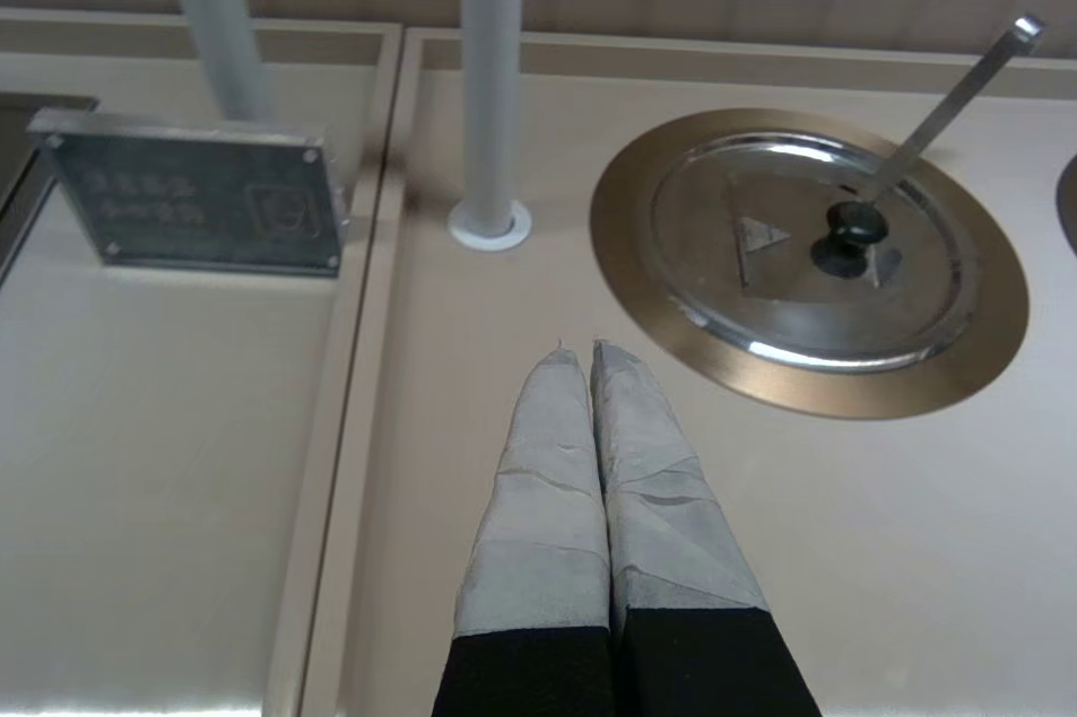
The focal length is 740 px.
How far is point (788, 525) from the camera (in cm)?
39.8
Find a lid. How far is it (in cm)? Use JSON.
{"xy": [723, 188], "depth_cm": 55.5}
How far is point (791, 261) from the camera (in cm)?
50.7
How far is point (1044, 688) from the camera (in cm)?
35.0
